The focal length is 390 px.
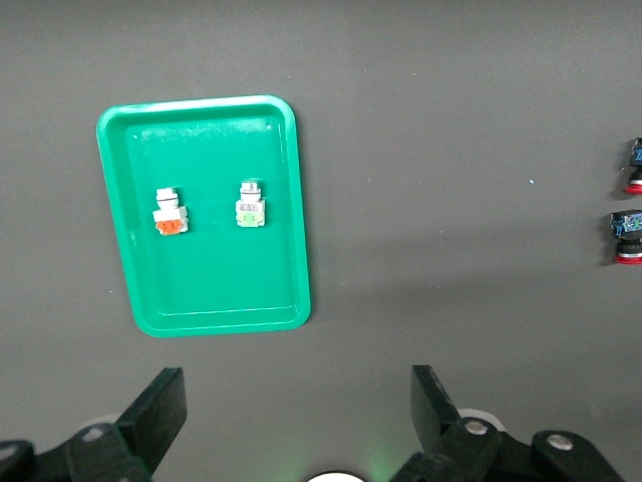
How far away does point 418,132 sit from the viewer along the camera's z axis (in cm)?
53.9

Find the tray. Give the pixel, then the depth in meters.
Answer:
(222, 282), 0.592 meters

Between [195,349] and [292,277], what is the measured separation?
201 mm

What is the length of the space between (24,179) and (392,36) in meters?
0.552

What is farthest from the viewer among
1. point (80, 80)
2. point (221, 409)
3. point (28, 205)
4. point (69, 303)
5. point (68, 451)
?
point (221, 409)

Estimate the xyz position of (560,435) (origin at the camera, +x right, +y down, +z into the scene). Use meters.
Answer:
(0.061, 0.049, 0.099)

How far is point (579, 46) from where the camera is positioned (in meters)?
0.513

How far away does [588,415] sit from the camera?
653 millimetres

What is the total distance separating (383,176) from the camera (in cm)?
55.4

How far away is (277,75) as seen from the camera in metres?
0.520

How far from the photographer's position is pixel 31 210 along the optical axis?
0.563 m

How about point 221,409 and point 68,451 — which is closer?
point 68,451

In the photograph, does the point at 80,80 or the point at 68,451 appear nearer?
the point at 68,451

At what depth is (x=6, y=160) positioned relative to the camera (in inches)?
21.47

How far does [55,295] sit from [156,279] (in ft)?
0.537

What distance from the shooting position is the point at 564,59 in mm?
517

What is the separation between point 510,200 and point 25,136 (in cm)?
69.3

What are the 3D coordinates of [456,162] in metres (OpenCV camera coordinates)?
(0.188, -0.118, 0.550)
